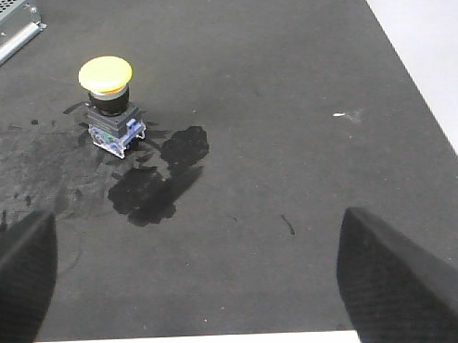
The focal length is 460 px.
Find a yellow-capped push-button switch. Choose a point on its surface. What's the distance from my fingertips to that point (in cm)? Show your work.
Where the fingertips would meet: at (199, 243), depth ≈ 12.0 cm
Yellow-capped push-button switch: at (105, 75), depth ≈ 33.3 cm
Ahead = object depth - fingertip depth = 33.3 - 12.0 = 21.3 cm
Right of the fingertips ≈ -6.8 cm
Down from the fingertips ≈ -6.8 cm
Straight-line distance = √(ahead² + right² + down²) = √(21.3² + (-6.8)² + (-6.8)²) = 23.4 cm
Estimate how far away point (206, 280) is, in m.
0.300
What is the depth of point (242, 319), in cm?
28.2
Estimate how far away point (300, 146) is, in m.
0.381
